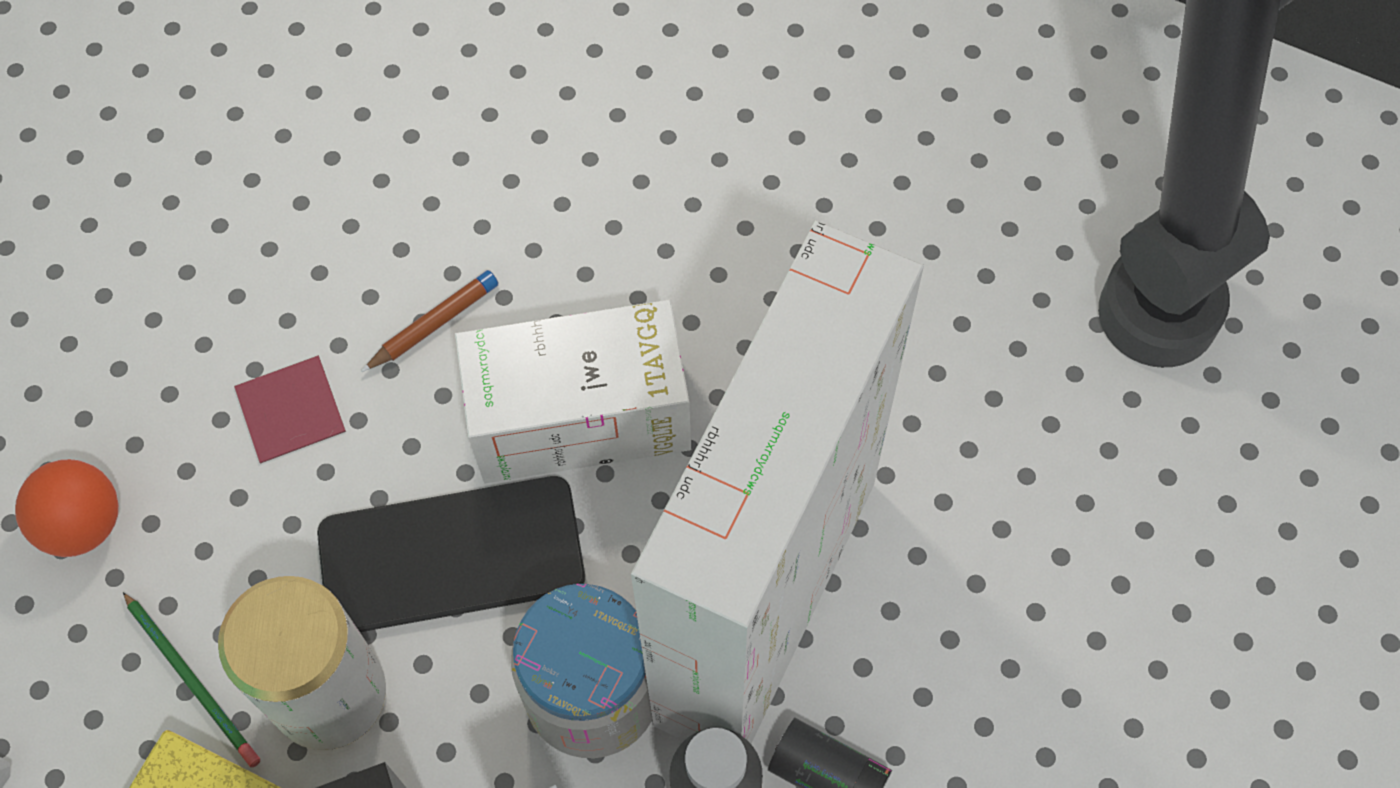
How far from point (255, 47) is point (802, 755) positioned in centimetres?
60.2

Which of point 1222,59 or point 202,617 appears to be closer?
point 1222,59

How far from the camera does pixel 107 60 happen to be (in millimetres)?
1182

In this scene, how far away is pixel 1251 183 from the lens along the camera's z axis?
1.135 meters

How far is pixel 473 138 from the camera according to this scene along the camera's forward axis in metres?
1.154

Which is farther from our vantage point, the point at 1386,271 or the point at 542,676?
the point at 1386,271

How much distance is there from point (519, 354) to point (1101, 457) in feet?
1.162

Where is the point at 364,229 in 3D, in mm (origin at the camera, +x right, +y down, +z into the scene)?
(-215, -105, 1128)

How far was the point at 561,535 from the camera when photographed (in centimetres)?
103.5

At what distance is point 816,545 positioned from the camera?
2.845 ft

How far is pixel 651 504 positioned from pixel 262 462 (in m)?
0.237

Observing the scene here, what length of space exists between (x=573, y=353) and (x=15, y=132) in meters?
0.434

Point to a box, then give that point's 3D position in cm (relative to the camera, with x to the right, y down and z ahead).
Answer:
(773, 487), at (3.1, 4.0, 75.3)

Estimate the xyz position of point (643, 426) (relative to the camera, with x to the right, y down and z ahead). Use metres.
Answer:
(-0.033, 0.019, 1.018)

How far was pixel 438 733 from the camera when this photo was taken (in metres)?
0.997

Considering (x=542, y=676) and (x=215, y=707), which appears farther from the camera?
(x=215, y=707)

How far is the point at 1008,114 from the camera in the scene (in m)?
1.157

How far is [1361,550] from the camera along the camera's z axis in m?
1.035
